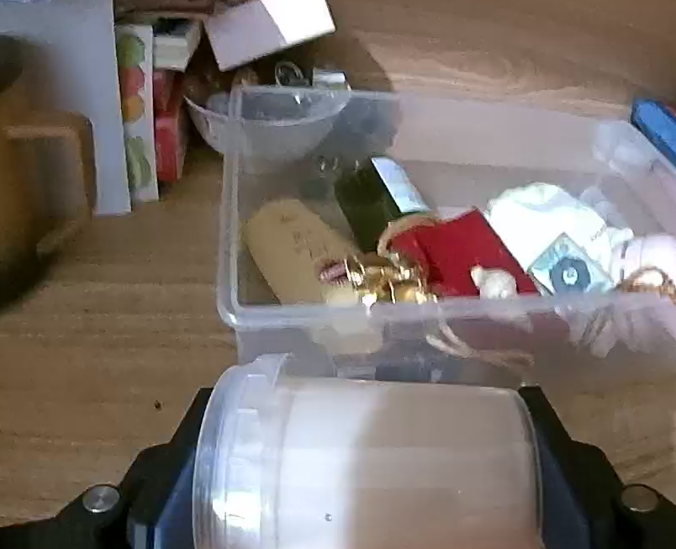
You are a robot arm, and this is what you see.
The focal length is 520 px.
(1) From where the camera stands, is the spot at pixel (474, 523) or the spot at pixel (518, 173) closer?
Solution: The spot at pixel (474, 523) is closer.
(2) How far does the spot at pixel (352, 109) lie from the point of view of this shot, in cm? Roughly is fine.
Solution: Maybe 27 centimetres.
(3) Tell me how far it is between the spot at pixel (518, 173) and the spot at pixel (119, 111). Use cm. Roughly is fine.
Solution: Straight line: 24 centimetres.
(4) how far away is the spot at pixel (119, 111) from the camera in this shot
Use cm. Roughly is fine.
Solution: The camera is 24 centimetres from the spot at pixel (119, 111).
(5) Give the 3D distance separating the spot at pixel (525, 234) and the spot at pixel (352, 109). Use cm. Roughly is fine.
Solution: They're about 11 centimetres apart.
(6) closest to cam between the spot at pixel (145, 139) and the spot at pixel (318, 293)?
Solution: The spot at pixel (318, 293) is closer to the camera.
